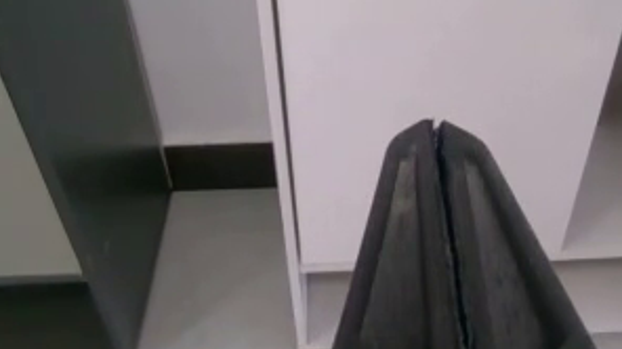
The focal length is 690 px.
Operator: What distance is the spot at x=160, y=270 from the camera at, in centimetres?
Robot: 84.6 cm.
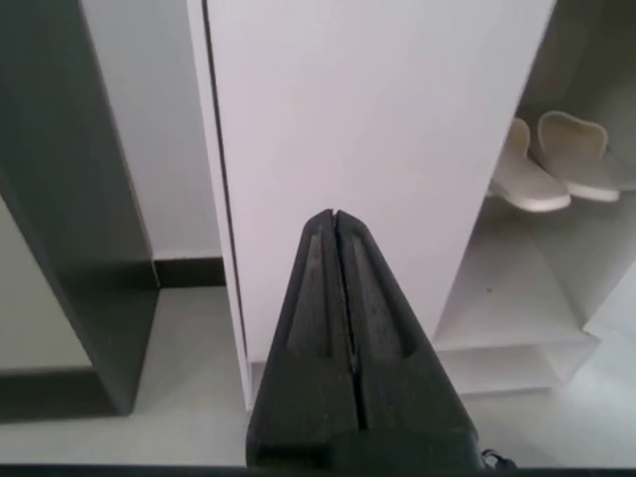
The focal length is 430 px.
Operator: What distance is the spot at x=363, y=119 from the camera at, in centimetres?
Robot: 36.2 cm.
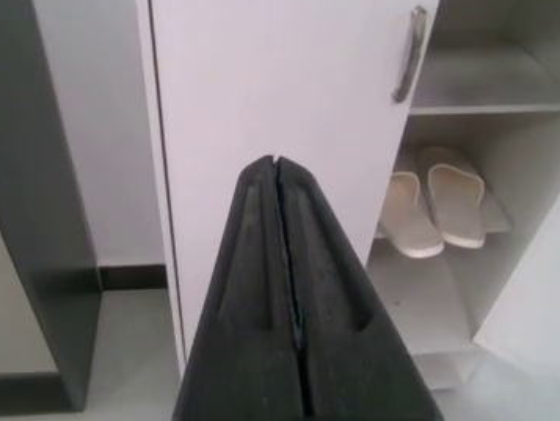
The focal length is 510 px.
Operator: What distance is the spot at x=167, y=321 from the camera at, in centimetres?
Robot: 103.3 cm.
